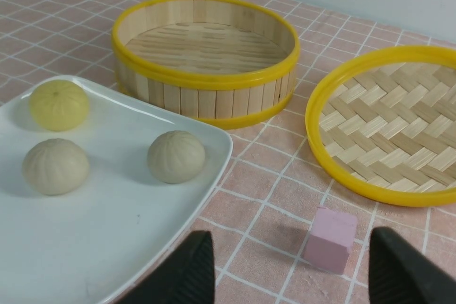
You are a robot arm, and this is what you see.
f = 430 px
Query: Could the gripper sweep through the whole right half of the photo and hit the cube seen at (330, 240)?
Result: yes
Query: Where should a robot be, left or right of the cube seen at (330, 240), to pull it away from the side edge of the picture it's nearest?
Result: left
